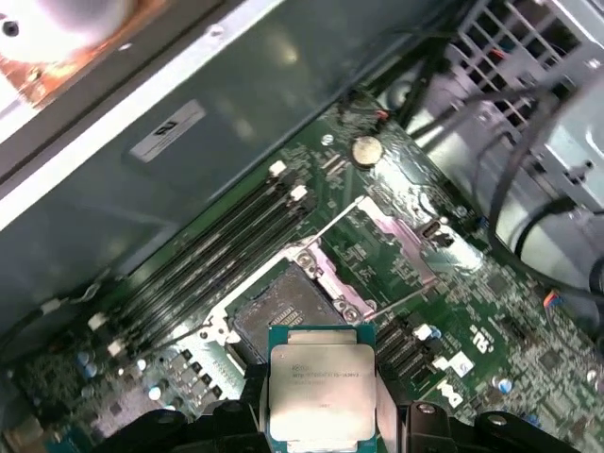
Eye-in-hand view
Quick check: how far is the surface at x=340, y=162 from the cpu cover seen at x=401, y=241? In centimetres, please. 6.6
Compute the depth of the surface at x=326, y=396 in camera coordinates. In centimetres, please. 15.0
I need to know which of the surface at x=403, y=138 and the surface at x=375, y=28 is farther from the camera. surface at x=403, y=138
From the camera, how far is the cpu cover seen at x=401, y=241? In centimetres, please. 24.8
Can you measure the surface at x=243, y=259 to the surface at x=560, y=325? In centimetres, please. 21.2
